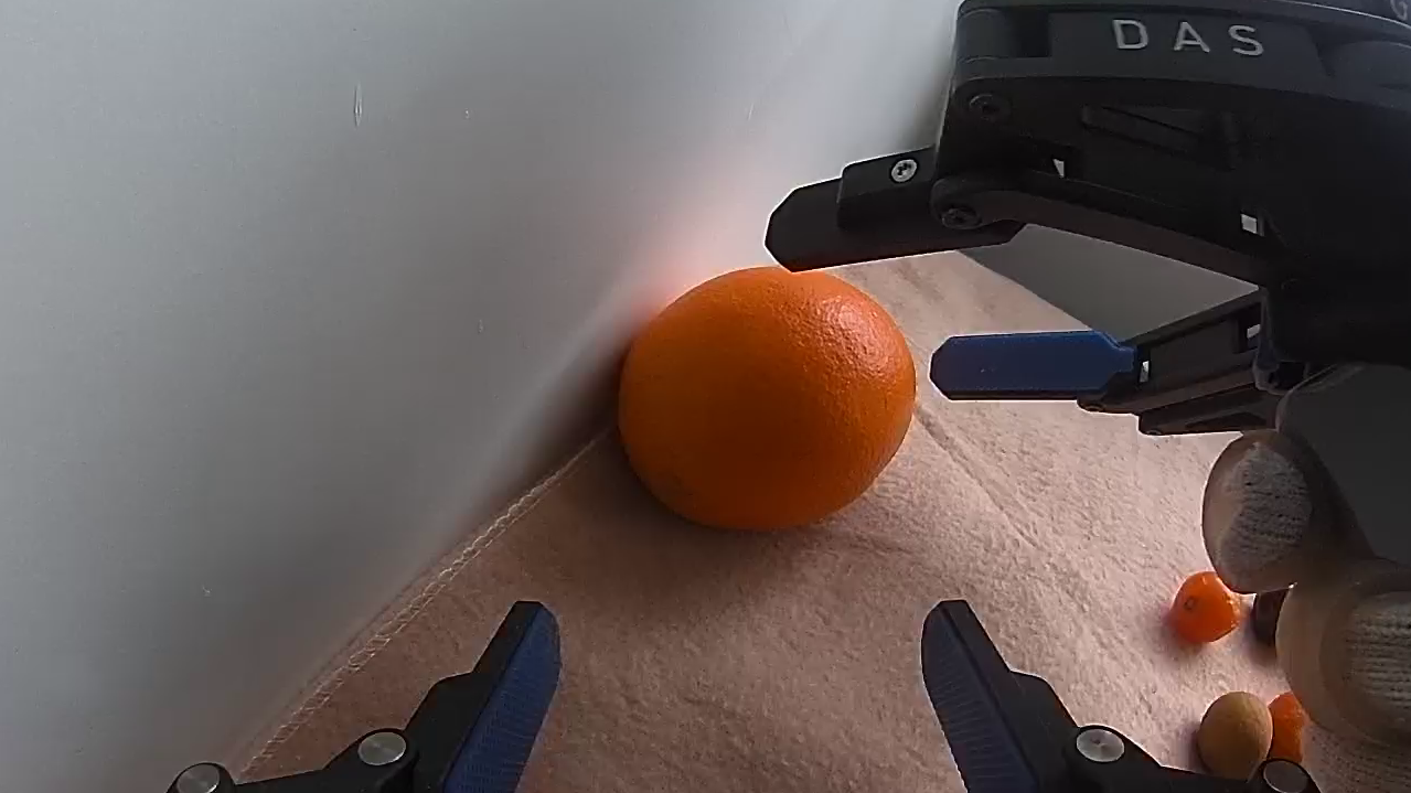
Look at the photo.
How wide does the large orange measure?
a. 1.5 inches
b. 0.9 inches
c. 0.5 inches
d. 2.5 inches
d
